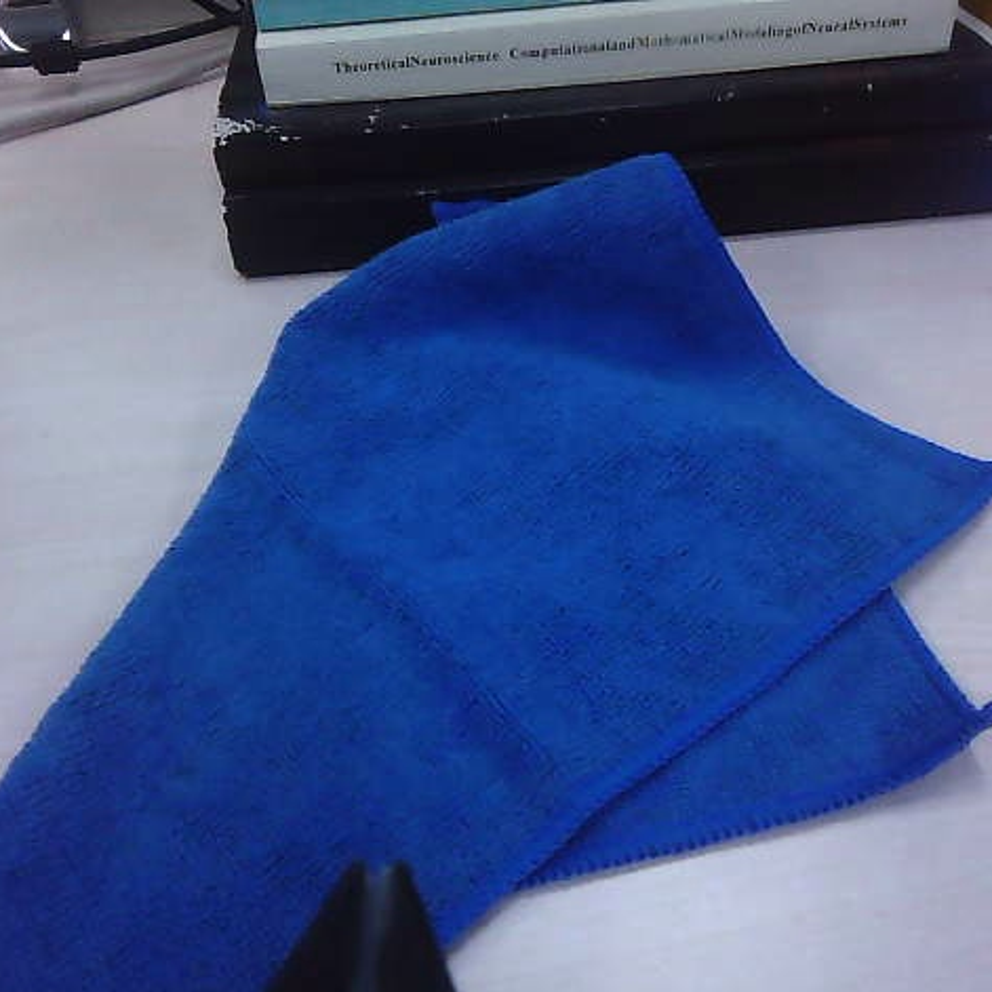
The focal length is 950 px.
Q: Distance, please: fingertips to the blue rag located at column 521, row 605.
A: 143 millimeters
